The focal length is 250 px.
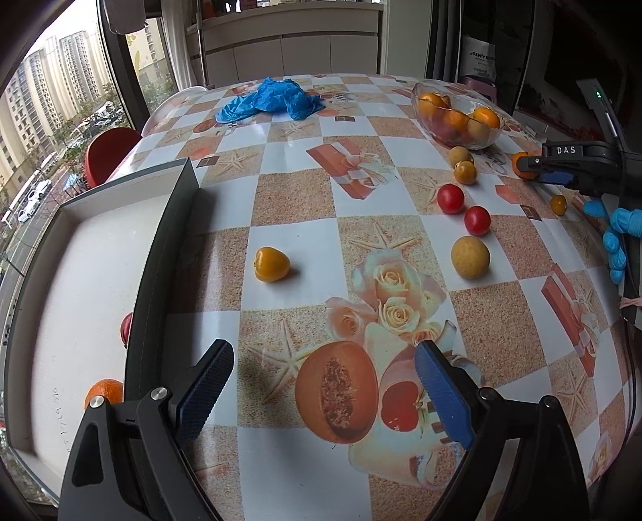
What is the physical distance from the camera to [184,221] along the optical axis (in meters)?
0.18

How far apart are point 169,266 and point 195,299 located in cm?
3.4

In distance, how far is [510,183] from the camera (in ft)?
0.68

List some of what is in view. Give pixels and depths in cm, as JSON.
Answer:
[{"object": "checked table", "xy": [289, 192], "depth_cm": 19.5}]

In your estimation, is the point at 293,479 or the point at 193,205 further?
the point at 193,205

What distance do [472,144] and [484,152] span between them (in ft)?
0.13

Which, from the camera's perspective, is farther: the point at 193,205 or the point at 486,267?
the point at 193,205

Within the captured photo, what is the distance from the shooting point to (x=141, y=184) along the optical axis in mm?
187

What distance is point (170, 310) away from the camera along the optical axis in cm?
13.9

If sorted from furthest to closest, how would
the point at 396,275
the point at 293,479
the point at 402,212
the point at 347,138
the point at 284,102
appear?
the point at 284,102
the point at 347,138
the point at 402,212
the point at 396,275
the point at 293,479

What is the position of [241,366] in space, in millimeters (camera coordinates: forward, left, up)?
(121, 44, -49)

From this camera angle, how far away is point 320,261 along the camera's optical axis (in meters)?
0.16

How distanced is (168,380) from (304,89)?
1.591 ft

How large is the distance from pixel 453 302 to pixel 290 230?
0.388ft

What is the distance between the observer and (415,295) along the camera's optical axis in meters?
0.14

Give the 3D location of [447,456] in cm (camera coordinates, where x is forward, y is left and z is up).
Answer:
(8.9, -6.3, -9.4)

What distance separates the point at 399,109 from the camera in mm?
303

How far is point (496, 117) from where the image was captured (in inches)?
7.87
